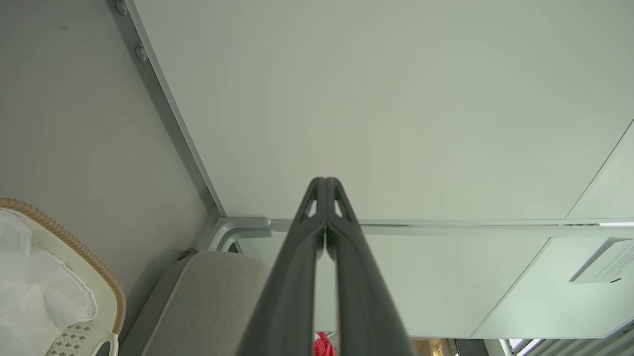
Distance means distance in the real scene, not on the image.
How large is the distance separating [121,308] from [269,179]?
18.50 inches

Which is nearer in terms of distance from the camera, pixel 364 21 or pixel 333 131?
pixel 364 21

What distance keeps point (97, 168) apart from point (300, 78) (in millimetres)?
488

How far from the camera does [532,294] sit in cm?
92.3

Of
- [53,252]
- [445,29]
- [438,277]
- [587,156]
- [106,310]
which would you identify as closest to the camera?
[53,252]

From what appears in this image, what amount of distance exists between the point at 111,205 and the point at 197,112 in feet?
0.984

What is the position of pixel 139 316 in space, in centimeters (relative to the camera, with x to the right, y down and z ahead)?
(-44.4, 34.8, 58.2)

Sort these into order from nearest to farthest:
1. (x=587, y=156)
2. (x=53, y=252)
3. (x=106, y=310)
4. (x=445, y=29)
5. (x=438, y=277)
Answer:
(x=53, y=252) < (x=106, y=310) < (x=445, y=29) < (x=587, y=156) < (x=438, y=277)

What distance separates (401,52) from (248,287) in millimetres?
671

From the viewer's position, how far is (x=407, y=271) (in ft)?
2.950

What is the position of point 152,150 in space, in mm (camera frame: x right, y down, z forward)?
(-454, -76, 679)

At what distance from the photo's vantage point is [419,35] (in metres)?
0.525

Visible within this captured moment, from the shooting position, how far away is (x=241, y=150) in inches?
28.07

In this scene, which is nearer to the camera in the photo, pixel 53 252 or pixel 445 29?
pixel 53 252

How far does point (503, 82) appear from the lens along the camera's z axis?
55.1 cm

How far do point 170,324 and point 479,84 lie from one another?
3.015ft

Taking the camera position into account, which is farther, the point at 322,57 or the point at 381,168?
the point at 381,168

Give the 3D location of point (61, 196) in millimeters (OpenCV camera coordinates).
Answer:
(-477, 34, 438)

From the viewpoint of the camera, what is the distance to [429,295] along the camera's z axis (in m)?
0.977

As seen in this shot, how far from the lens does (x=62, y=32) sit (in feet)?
1.491

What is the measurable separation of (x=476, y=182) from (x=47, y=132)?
100.3cm

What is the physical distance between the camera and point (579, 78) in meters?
0.519

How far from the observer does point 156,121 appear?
2.290ft
